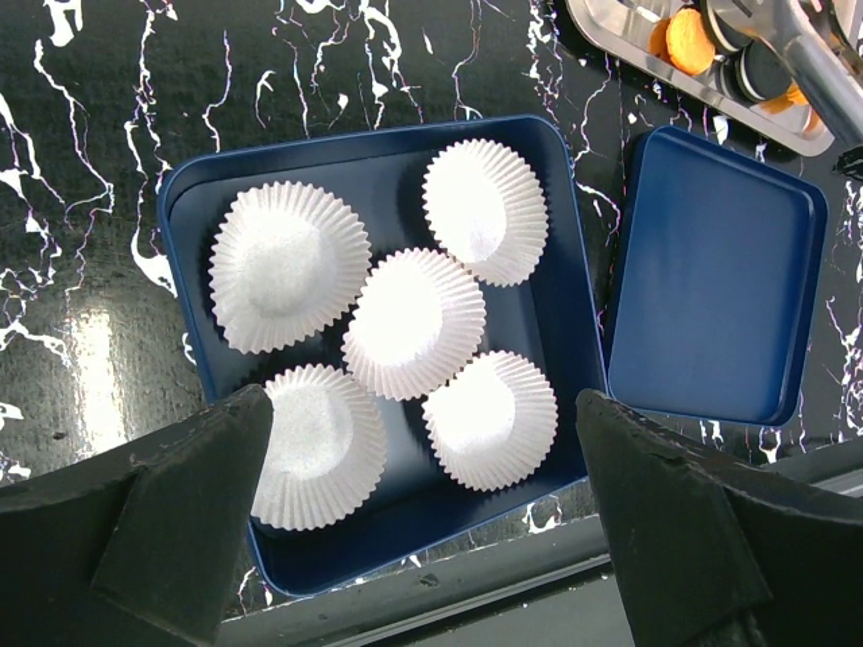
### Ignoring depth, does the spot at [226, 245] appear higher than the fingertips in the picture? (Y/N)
Y

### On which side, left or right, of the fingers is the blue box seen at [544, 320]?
right

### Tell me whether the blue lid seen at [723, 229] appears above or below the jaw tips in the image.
above

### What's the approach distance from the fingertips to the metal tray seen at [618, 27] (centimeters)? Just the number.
27.7

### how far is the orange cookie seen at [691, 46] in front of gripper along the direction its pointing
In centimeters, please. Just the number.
28.0

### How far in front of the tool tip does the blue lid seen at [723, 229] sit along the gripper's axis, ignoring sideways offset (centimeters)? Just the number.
21.5

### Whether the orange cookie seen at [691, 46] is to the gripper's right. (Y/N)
Y

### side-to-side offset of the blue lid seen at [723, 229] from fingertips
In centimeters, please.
20.8 right

